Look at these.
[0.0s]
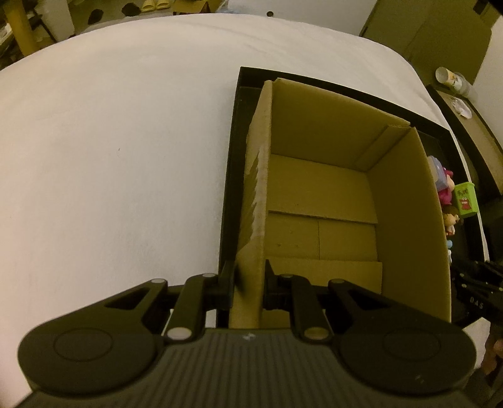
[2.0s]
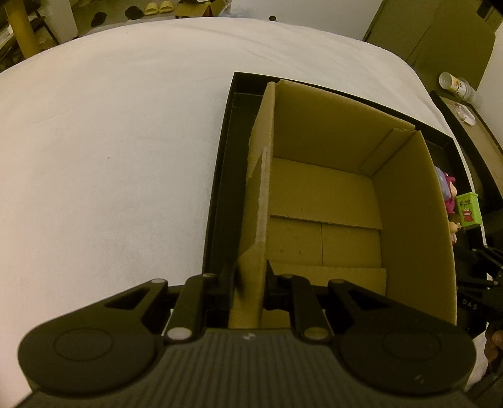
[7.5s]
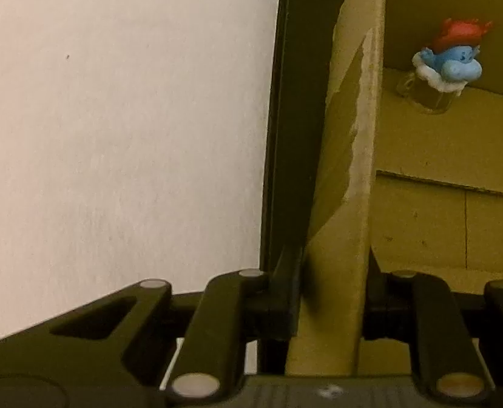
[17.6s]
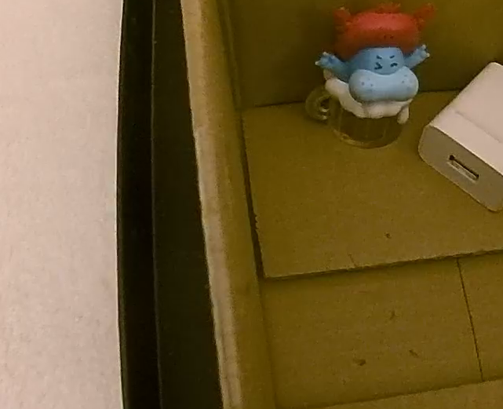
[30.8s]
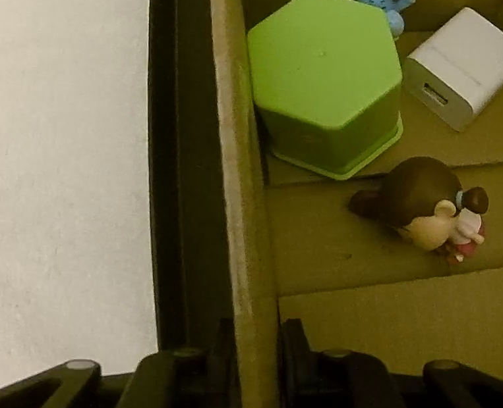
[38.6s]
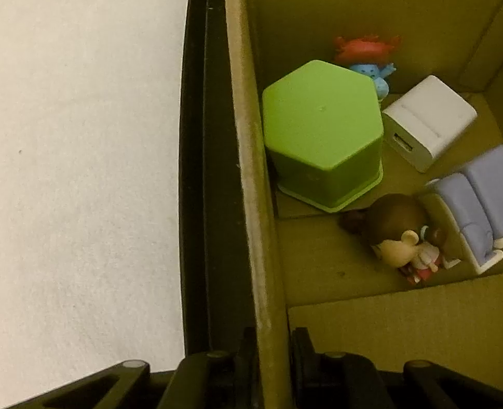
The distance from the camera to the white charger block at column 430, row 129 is 18.0 cm.
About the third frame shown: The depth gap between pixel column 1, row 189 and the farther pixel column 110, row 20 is 4.0 cm.
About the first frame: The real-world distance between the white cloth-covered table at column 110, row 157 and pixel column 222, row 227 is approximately 15.8 cm.
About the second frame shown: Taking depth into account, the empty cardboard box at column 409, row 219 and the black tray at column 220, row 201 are 18.6 cm apart.
